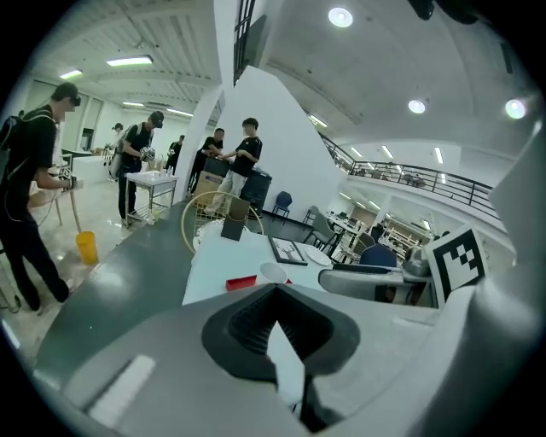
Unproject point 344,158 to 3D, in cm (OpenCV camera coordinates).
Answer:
(297.0, -261.0, 477.8)

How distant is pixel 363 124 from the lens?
137.39 inches

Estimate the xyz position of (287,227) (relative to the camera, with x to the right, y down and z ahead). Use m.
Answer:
(0.323, 0.197, 3.212)

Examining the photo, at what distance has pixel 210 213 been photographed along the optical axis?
2.007 metres

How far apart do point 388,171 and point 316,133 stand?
3.088 m

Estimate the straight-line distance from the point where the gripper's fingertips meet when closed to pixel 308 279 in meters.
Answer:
0.410

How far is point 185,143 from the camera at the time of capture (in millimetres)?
1820

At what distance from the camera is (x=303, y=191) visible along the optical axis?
11.689ft

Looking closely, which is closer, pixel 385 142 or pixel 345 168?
pixel 385 142

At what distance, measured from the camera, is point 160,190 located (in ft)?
4.619

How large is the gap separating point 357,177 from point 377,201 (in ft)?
3.963

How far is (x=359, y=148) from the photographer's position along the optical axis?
416.6 centimetres

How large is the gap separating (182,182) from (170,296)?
2.017 m

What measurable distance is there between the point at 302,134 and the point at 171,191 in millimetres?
3282

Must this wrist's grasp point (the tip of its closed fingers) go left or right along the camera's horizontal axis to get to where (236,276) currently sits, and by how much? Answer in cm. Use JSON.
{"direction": "left", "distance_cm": 11.7}

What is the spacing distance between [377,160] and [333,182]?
2.549 meters

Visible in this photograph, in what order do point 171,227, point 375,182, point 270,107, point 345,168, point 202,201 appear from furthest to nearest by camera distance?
1. point 345,168
2. point 375,182
3. point 270,107
4. point 202,201
5. point 171,227

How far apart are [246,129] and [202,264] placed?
83.67 inches

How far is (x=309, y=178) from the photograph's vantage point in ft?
11.424

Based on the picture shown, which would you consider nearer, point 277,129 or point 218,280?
point 218,280

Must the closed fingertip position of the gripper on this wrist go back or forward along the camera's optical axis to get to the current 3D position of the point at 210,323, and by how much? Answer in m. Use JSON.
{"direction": "back", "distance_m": 0.062}

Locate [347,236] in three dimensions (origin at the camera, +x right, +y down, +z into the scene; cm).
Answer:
(134.6, 31.6, 216.8)

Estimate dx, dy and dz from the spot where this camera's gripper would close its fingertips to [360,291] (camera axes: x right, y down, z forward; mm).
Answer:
(81, 21, -1)

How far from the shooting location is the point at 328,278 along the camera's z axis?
135 mm

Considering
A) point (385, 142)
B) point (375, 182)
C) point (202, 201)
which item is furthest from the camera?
point (375, 182)

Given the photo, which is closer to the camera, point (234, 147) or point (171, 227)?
point (171, 227)

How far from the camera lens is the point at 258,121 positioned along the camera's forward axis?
2651 mm
